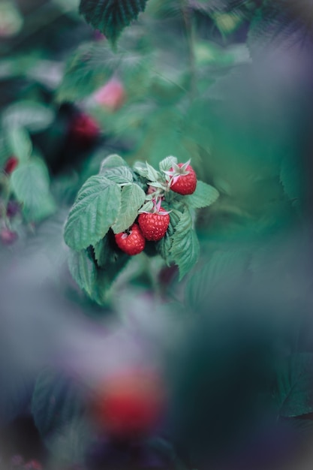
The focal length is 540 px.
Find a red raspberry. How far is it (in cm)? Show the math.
Pixel: (129, 404)
Endpoints: (100, 426), (161, 381)
Size in the image = √((161 − 100)² + (426 − 381)²) = 76 px
Physical size ≈ 2.0 cm
Distance from the camera = focal length × physical size / size in the image = 540 × 2.0 / 76 = 14.2 cm
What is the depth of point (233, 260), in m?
0.139
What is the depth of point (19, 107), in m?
0.153
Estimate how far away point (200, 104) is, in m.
0.139
